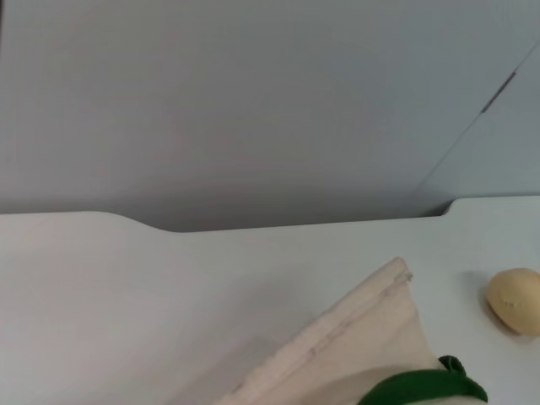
Tell me how far into the scene the spot at pixel x=256, y=143 sits, measured from the camera. Write numbers in words.
Answer: forty centimetres
At what distance from the camera does the spot at pixel x=514, y=18 appear? Write numbers in words.
Answer: thirty-nine centimetres
How far does the spot at pixel x=446, y=328 lie from the point of view of this shot? Write numbers in words.
Answer: forty-two centimetres
What's the distance to the spot at pixel x=236, y=319 from the camera position? Write numbers in words.
Answer: thirty-five centimetres
Let me know how far beyond the spot at pixel x=131, y=34 the spot at pixel x=297, y=142 sits along the viewing direction. Write numbers in words.
Answer: twelve centimetres
How far from the camera would you say the spot at pixel x=188, y=223 is? Write numbers in words.
Answer: forty-four centimetres
How far does the spot at pixel x=297, y=142 sit from the spot at pixel x=256, y=143? Write numbers in words.
Answer: four centimetres
